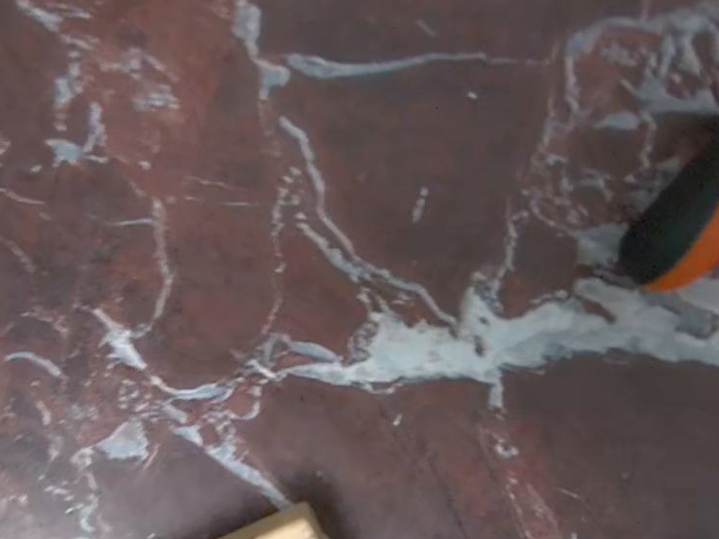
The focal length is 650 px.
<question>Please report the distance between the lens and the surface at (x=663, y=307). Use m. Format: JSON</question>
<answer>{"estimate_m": 0.175}</answer>
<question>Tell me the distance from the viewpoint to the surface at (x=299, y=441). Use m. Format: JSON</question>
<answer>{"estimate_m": 0.168}</answer>
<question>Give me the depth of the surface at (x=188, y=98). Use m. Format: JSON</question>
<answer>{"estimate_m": 0.171}</answer>
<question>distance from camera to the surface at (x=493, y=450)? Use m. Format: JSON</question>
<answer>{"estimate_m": 0.171}</answer>
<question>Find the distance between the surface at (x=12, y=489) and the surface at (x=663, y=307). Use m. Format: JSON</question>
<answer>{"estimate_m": 0.170}</answer>
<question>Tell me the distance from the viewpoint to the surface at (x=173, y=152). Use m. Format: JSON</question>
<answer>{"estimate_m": 0.170}</answer>
